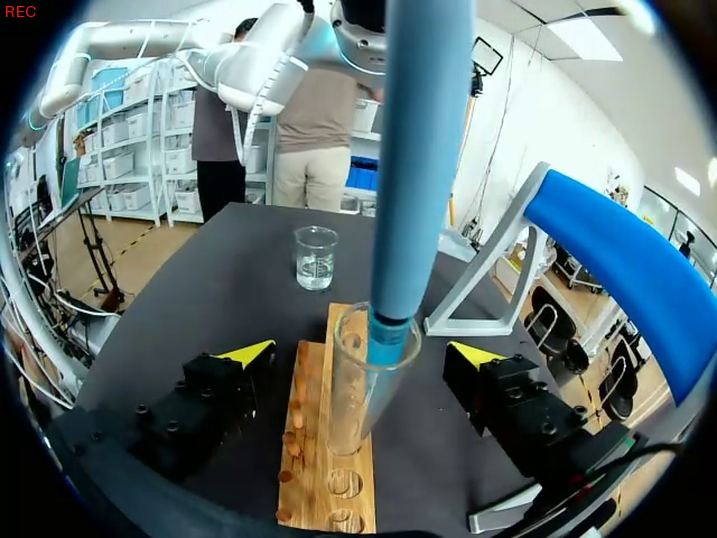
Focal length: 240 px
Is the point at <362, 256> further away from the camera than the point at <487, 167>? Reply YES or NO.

NO

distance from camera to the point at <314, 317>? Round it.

0.3 metres

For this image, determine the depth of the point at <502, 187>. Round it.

2.2 metres

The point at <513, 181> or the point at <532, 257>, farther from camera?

The point at <513, 181>

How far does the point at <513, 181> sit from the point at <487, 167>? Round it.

0.4 metres

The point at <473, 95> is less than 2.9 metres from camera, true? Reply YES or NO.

YES

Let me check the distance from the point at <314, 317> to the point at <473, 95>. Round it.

1.9 metres

